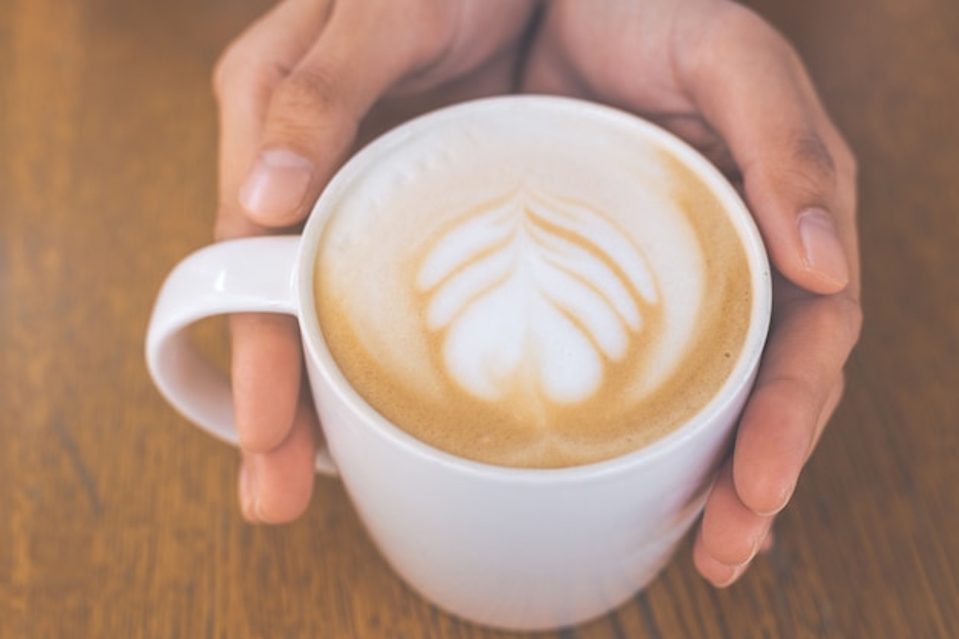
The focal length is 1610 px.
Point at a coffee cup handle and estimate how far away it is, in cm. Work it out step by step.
Location: (216, 298)
Endpoints: (186, 417), (244, 239)
Span in pixels = sqrt((244 - 186)**2 + (417 - 239)**2) = 187 px
Physical span ~ 3.5 cm
Depth = focal length * physical span / span in pixels = 1610 * 3.5 / 187 = 30.1 cm
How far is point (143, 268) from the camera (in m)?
0.381
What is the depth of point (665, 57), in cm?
37.4
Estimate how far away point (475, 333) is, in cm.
29.3
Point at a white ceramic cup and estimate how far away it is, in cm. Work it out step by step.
Location: (441, 492)
Endpoints: (161, 299), (685, 529)
Span in pixels = sqrt((685 - 161)**2 + (529 - 299)**2) = 572 px
Physical span ~ 10.4 cm
Depth = focal length * physical span / span in pixels = 1610 * 10.4 / 572 = 29.3 cm
